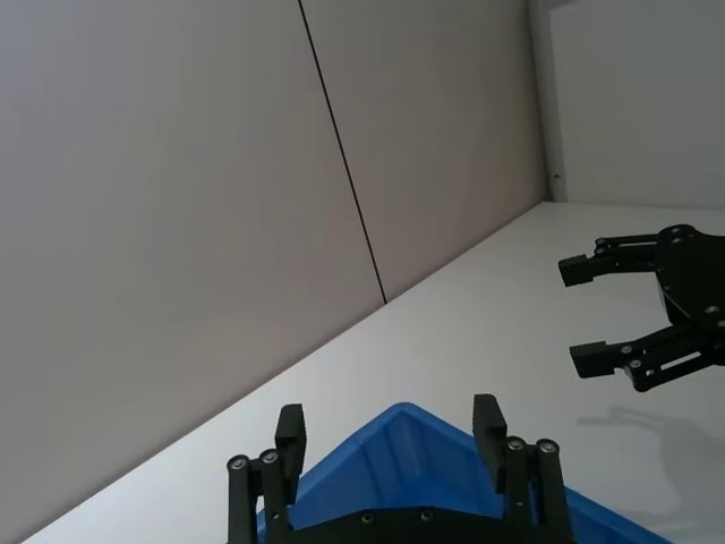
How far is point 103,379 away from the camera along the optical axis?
439mm

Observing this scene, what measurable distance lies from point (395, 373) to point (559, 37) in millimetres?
621

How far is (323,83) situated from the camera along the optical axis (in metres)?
0.545

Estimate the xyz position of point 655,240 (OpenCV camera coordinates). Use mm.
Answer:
(181, -15, 275)

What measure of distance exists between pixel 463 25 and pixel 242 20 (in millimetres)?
360

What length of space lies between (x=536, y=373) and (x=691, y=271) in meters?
0.232

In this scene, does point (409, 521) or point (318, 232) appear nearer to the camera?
point (409, 521)

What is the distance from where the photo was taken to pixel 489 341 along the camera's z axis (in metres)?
0.507

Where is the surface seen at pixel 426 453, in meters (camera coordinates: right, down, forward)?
(0.048, 0.145, 0.343)

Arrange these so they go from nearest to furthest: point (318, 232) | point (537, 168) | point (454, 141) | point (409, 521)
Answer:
point (409, 521) → point (318, 232) → point (454, 141) → point (537, 168)

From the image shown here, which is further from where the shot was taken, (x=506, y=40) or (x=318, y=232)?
(x=506, y=40)

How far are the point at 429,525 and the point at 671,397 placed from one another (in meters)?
0.349

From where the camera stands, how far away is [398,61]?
1.993ft

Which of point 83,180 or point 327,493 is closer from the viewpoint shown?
point 327,493

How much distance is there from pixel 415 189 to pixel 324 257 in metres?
0.182

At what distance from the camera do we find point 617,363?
0.753ft

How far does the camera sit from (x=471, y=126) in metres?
0.719

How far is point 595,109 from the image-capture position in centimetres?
73.9

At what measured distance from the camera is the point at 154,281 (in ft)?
1.498

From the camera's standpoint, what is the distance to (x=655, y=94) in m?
0.666

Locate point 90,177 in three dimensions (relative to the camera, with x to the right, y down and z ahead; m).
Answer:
(-0.253, -0.081, 0.409)

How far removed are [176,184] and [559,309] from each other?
0.450 m

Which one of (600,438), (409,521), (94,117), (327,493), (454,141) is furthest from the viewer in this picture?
(454,141)
